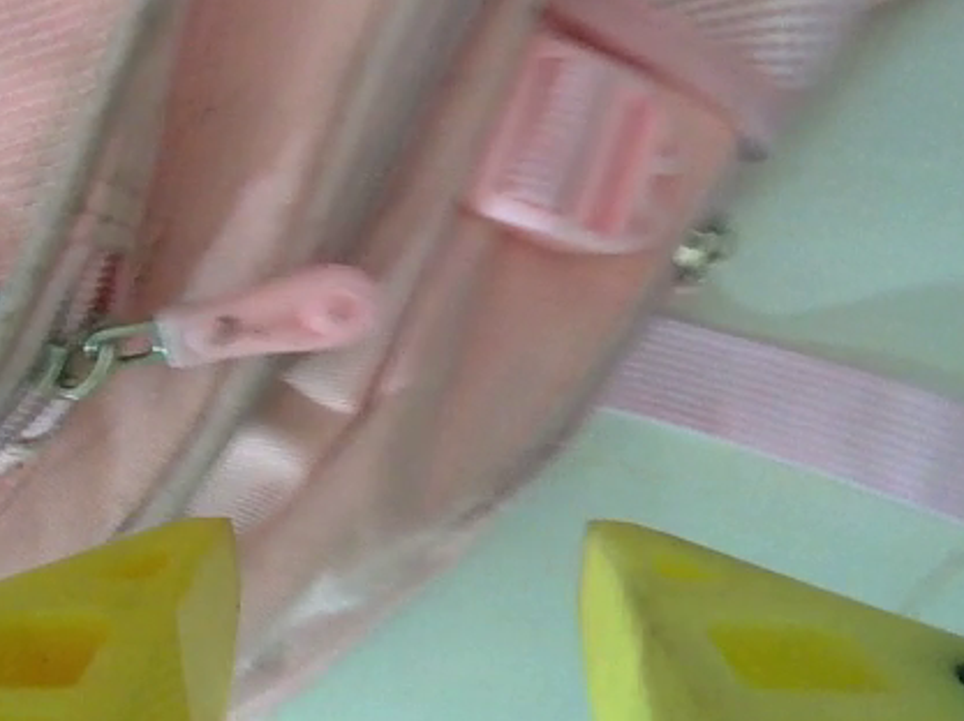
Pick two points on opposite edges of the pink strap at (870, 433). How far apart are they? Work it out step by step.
Physical size ≈ 2.5 cm
Opposite edges: (854, 483), (888, 377)
Apparent size = √((888 - 854)² + (483 - 377)²) = 111 px
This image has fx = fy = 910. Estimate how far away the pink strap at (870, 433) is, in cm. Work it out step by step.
Distance = focal length × physical size / apparent size = 910 × 2.5 / 111 = 20.5 cm
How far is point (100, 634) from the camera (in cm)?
7.0
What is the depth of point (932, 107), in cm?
21.1
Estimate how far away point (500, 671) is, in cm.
21.8
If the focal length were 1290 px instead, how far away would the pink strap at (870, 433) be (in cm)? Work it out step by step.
Distance = focal length × physical size / apparent size = 1290 × 2.5 / 111 = 29.1 cm
